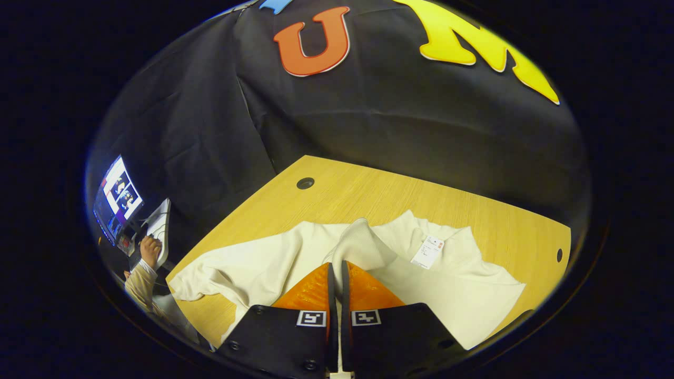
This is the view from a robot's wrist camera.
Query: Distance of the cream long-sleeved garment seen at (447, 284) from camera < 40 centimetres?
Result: Yes
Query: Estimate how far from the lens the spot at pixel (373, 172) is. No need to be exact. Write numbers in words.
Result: Fifty centimetres
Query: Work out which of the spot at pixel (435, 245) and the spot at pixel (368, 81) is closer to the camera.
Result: The spot at pixel (435, 245)
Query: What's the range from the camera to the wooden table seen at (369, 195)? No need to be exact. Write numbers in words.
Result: Forty-three centimetres
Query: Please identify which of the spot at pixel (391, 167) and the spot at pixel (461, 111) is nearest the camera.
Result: The spot at pixel (461, 111)
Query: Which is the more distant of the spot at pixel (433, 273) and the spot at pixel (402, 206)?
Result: The spot at pixel (402, 206)
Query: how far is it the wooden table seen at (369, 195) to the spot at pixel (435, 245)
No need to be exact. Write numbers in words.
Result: Twenty-two centimetres
